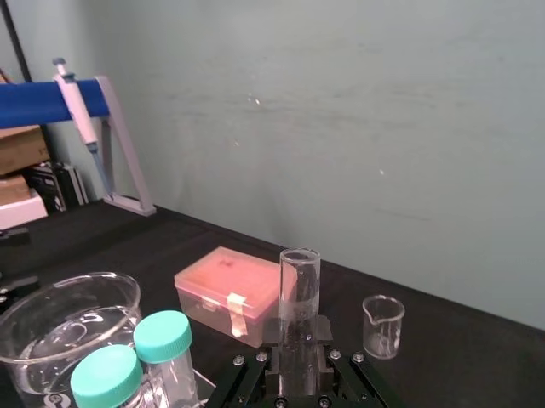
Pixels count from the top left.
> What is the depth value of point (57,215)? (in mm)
Around 724 mm.
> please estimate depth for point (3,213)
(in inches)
The depth is 56.1 in.
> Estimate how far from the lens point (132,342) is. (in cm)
I'd estimate 23.0 cm.
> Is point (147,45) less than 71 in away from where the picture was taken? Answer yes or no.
yes
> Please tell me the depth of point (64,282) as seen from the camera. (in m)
0.272 m from the camera.
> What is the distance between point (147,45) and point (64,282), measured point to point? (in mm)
Roughly 935 mm in a straight line.
